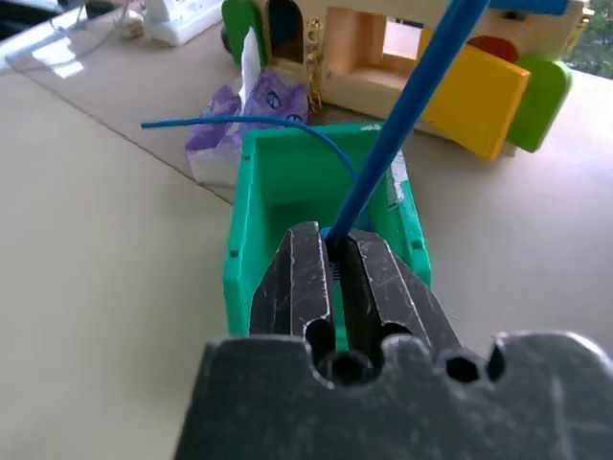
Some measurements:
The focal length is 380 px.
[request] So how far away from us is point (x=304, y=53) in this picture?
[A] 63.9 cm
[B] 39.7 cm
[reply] [B]
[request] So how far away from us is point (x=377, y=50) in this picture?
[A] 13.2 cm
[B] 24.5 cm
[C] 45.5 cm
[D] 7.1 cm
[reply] [C]
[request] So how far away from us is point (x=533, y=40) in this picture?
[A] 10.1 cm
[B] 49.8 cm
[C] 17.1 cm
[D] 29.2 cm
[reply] [D]
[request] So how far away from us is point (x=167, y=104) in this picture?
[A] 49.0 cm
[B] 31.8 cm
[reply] [A]
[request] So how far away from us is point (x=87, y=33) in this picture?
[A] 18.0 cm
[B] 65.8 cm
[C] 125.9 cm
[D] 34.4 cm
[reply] [B]
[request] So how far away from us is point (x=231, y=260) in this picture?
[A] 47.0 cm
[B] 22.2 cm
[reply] [B]
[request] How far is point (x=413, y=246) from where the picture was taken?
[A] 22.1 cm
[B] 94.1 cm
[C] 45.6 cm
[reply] [A]
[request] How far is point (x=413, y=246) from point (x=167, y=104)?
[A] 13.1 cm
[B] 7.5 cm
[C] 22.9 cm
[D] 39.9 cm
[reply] [D]
